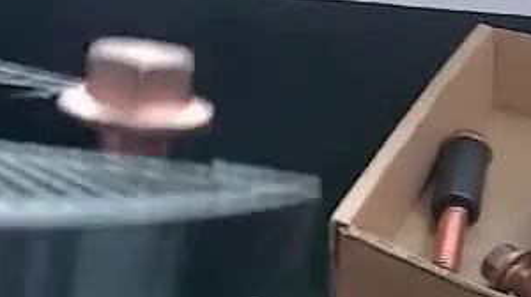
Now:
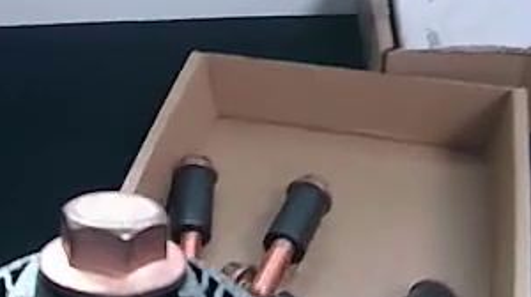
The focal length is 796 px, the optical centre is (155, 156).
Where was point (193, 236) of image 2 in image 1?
[458, 212]
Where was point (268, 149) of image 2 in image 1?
out of view
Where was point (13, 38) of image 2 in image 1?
[269, 4]
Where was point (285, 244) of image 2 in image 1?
out of view
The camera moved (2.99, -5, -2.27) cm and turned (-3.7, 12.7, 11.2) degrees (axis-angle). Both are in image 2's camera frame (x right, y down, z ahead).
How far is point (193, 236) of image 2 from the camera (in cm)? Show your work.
Match in image 1: (458, 212)
Lens distortion: small
With the camera's turn undone = (458, 212) rotated by (3.7, -12.7, -11.2) degrees = (270, 119)
Disparity in y = 119 - 236 = -117 px
Pixels from centre = 119 - 156 = -37 px
Depth = (focal length · move down - pixels from centre · move ahead) / disparity = (796 · (-5) - (-37) · (-2.27)) / (-117) = (-3980 - 83.99) / (-117) = -4063.99 / (-117) = 34.7 cm
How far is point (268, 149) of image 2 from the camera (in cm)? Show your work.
Match in image 1: out of view, so can't triangulate
Estimated depth ≈ 39.7 cm
